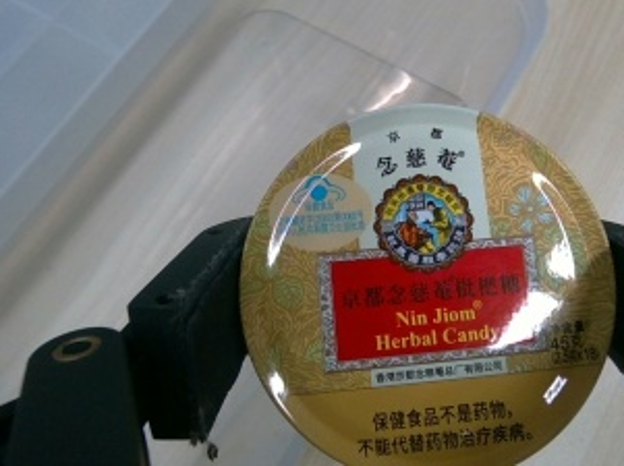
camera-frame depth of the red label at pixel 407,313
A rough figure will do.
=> ~0.08 metres
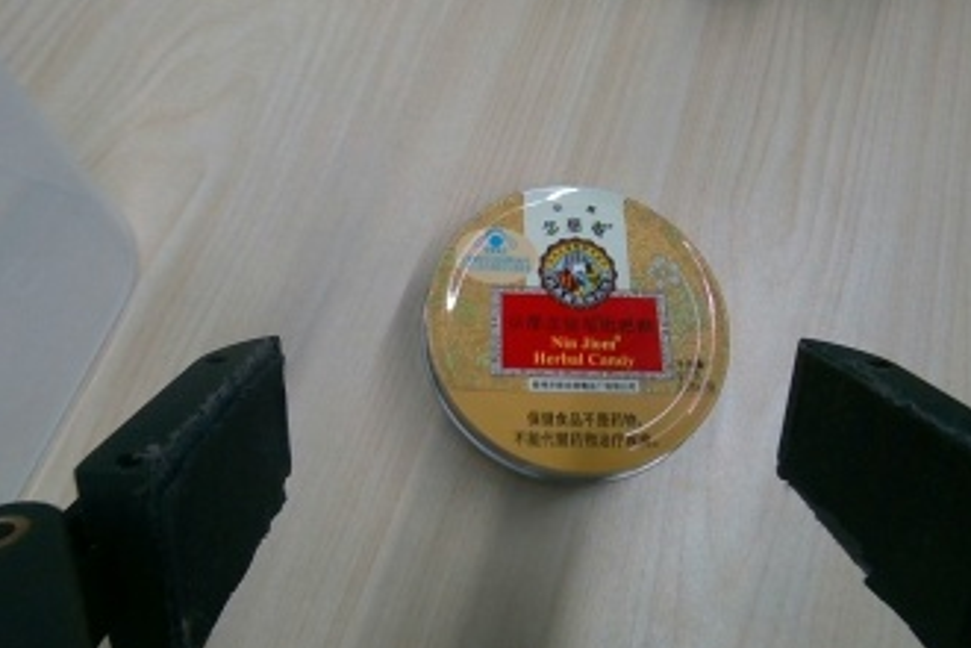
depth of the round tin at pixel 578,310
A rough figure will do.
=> ~0.15 metres
